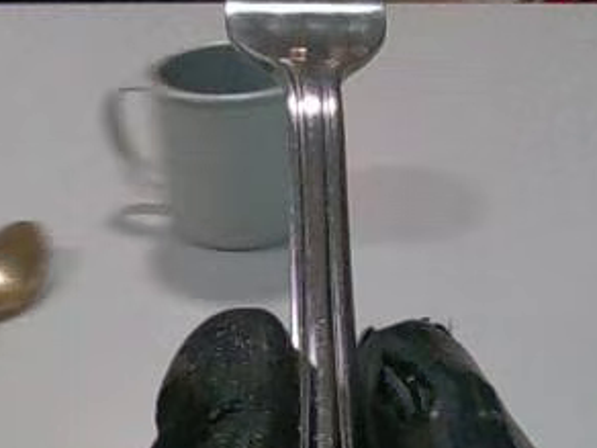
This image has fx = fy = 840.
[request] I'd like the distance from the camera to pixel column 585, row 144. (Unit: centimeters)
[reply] about 47.0 centimeters
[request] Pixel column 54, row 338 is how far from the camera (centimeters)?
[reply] about 32.5 centimeters
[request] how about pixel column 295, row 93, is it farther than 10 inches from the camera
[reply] no
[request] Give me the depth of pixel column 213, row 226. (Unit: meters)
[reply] about 0.367 meters
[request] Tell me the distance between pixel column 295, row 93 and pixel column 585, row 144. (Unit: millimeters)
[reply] about 383 millimeters
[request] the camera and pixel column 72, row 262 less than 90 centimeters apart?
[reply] yes
